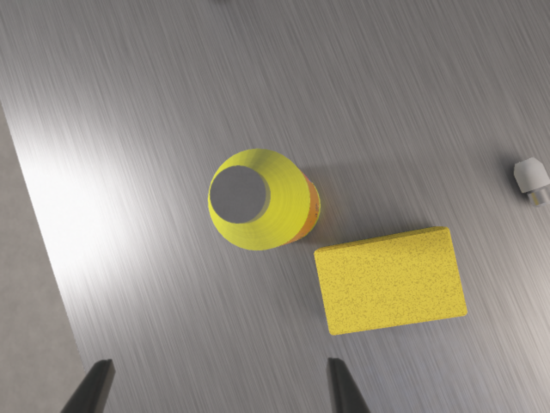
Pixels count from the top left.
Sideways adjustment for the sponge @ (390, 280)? It comes to 10.4 centimeters right.
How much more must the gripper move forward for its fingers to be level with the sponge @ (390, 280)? Still 14.6 centimeters.
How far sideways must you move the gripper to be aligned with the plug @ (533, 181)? Maybe 21.1 centimeters right.
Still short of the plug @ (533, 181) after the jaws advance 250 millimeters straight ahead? no
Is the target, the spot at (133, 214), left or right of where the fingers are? From what I can see, left.
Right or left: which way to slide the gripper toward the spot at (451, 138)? Looks like right.
